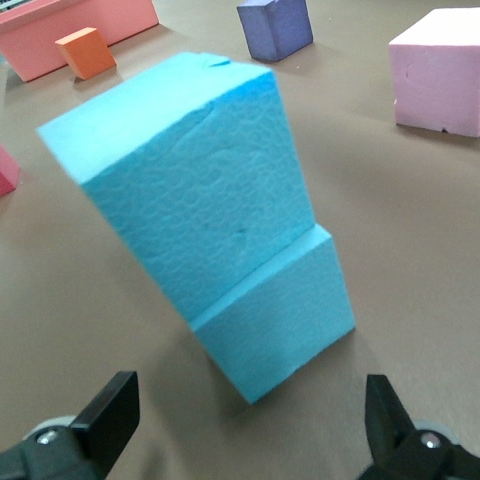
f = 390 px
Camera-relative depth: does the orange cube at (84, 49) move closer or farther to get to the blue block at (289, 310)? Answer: closer
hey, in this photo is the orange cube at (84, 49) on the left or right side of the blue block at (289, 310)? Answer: left
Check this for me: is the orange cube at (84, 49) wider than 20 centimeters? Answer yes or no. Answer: no
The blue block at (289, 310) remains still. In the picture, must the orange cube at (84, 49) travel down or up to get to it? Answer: down
